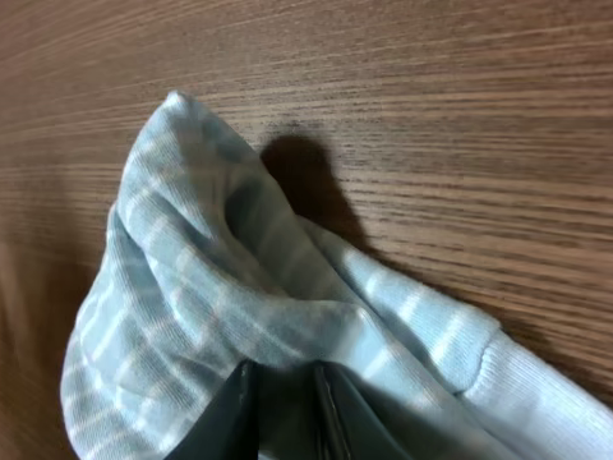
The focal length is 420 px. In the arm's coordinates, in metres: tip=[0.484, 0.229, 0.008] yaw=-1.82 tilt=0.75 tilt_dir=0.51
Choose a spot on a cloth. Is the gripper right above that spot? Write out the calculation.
Cloth: at (230, 283)
Where the gripper would land: (295, 380)
Error right in the picture ≈ -0.010 m
Error up in the picture ≈ 0.022 m
Picture right, in the arm's axes = (cos(yaw), sin(yaw)) = (cos(-1.82), sin(-1.82)) = (-0.247, -0.969)
Picture up, in the arm's axes = (-sin(yaw), cos(yaw)) = (0.969, -0.247)
Move = error right × picture right + error up × picture up = -0.010 × (-0.247, -0.969) + 0.022 × (0.969, -0.247) = (0.024, 0.004) m
Target = tip + move = (0.484, 0.229) + (0.024, 0.004) = (0.508, 0.233) m
Distance to move = √(0.024² + 0.004²) = 0.024 m
Lined up (within 0.02 m)? 0.024 ≥ 0.02, so no
